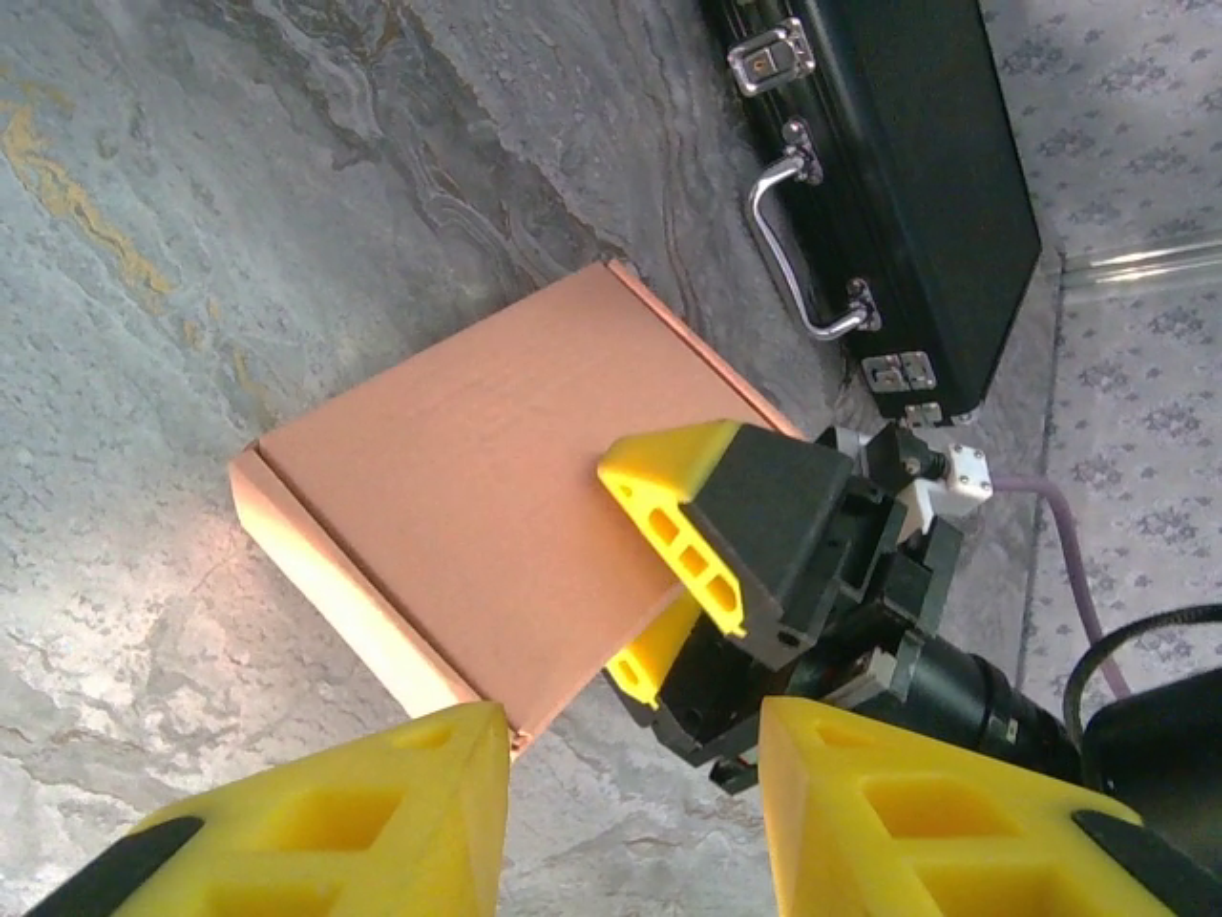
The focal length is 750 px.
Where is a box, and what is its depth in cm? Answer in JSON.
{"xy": [459, 495], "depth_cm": 20.2}
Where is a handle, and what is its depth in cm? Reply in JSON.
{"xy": [774, 247], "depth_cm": 40.0}
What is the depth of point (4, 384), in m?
0.179
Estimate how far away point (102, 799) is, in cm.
19.1
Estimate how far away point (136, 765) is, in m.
0.197
